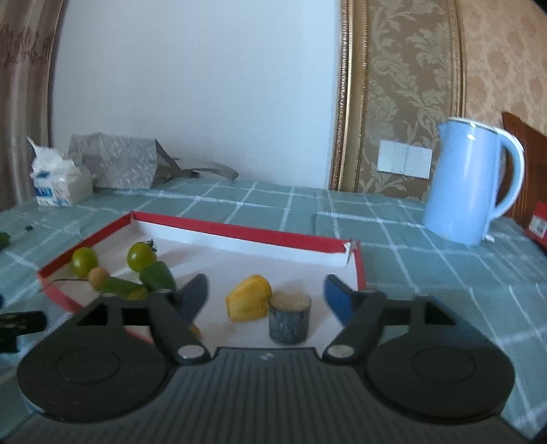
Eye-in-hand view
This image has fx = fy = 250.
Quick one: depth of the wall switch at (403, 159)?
The camera sees the wall switch at (403, 159) at a depth of 25.3 inches.
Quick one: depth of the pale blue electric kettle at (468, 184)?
The camera sees the pale blue electric kettle at (468, 184) at a depth of 14.1 inches.
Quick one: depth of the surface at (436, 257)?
The camera sees the surface at (436, 257) at a depth of 13.1 inches.
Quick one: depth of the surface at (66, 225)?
The camera sees the surface at (66, 225) at a depth of 14.0 inches.
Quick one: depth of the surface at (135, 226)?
The camera sees the surface at (135, 226) at a depth of 13.7 inches.
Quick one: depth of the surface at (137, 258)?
The camera sees the surface at (137, 258) at a depth of 9.8 inches.
